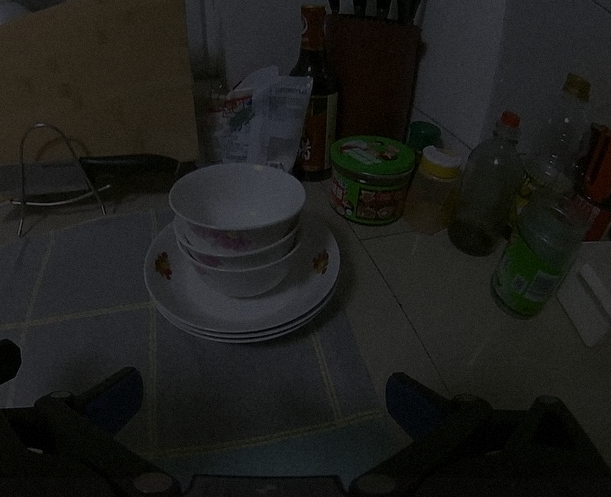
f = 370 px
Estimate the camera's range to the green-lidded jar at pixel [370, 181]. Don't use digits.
Forty-two centimetres.

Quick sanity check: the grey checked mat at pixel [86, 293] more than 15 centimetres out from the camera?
Yes.

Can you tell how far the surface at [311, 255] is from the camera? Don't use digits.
Thirty-seven centimetres.

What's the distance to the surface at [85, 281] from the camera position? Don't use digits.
Thirty-six centimetres.

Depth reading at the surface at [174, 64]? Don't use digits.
Forty-one centimetres.

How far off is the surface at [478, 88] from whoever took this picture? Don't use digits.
Thirty-eight centimetres.

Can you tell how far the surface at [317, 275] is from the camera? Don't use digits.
Thirty-four centimetres.

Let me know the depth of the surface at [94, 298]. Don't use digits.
Thirty-four centimetres.

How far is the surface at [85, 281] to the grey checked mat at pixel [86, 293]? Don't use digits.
Two centimetres.

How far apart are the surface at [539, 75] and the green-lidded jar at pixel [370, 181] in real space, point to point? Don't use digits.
Twenty-five centimetres.

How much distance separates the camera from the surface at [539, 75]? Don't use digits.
Thirty-five centimetres.

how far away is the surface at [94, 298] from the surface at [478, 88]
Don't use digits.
Forty-eight centimetres.

